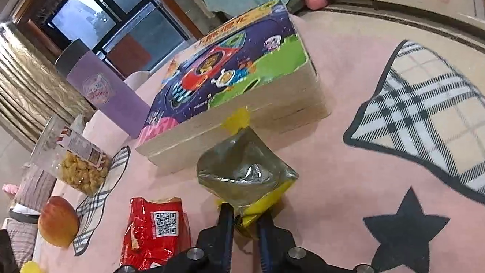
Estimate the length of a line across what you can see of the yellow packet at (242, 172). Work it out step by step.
Physical span ≈ 3.6 cm
Endpoints: (215, 194), (270, 150)
Span in pixels = sqrt((270 - 215)^2 + (194 - 150)^2) = 70 px
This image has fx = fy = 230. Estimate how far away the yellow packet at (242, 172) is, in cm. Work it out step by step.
Distance = focal length * physical span / span in pixels = 230 * 3.6 / 70 = 11.8 cm
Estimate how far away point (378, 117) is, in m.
0.12
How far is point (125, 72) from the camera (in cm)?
315.5
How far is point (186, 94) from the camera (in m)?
0.20
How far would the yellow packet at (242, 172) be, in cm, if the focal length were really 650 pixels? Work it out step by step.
Distance = focal length * physical span / span in pixels = 650 * 3.6 / 70 = 33.4 cm
